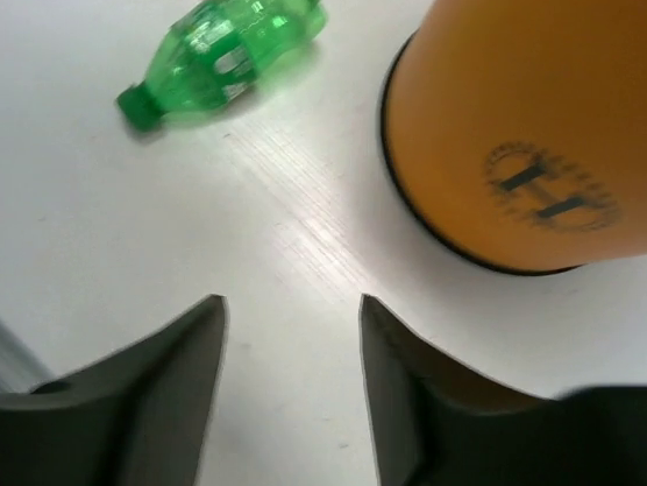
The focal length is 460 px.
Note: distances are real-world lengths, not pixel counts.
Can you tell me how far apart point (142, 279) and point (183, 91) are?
0.134 m

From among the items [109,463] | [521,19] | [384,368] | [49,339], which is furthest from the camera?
[49,339]

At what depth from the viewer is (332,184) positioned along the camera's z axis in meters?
0.346

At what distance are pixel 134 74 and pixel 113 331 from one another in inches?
7.50

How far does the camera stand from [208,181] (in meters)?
0.335

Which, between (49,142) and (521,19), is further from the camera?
(49,142)

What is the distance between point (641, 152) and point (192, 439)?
17.6cm

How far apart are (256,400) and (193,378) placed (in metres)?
0.229

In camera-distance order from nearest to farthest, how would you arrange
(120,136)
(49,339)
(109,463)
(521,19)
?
1. (109,463)
2. (521,19)
3. (49,339)
4. (120,136)

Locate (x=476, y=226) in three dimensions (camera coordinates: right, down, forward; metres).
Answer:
(0.098, -0.010, 0.294)

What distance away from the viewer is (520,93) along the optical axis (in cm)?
18.9

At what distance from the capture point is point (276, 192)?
34.0 cm

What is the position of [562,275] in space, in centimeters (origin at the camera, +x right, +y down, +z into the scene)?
(18.7, 2.6, 35.8)

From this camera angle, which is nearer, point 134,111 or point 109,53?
point 134,111

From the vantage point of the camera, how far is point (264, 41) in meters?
0.310

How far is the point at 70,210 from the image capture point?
1.052 ft

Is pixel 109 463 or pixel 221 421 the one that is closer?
pixel 109 463

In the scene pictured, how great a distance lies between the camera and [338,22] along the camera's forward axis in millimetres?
365

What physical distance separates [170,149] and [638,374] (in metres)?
0.397

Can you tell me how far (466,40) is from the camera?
215 millimetres

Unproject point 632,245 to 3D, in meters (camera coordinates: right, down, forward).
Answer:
(0.153, 0.001, 0.227)

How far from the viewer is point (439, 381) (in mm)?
79

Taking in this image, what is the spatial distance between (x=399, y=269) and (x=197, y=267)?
0.489 ft
